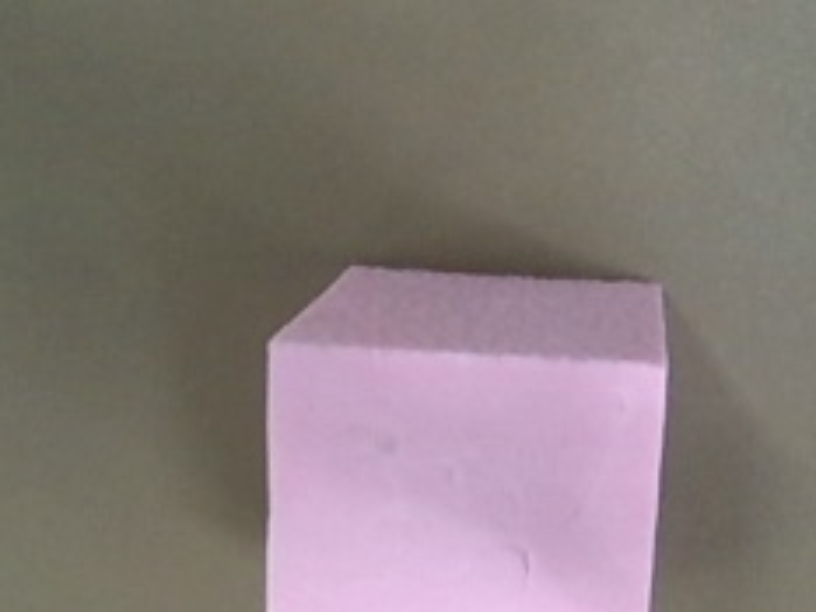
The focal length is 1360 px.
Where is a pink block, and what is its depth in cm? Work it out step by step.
Pixel: (467, 421)
Edge pixels: (273, 494), (657, 517)
Span in pixels = sqrt((657 - 273)^2 + (517 - 494)^2) = 385 px
Real span: about 5.6 cm
Distance = focal length * real span / span in pixels = 1360 * 5.6 / 385 = 19.8 cm
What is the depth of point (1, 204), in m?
0.257
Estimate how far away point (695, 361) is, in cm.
25.4
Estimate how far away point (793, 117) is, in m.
0.244
